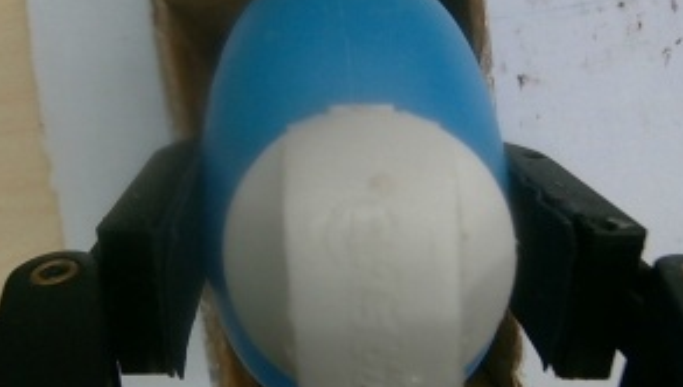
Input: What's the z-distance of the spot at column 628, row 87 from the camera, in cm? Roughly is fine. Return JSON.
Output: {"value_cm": 32}
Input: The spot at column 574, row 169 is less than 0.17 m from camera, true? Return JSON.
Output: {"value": false}
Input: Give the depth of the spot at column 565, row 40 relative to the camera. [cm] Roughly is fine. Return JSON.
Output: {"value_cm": 32}
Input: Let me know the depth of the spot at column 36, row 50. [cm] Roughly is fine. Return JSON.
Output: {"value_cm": 31}
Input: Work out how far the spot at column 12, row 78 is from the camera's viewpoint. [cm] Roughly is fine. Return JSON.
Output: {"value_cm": 32}
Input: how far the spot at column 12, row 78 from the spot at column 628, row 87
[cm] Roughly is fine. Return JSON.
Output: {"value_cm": 40}
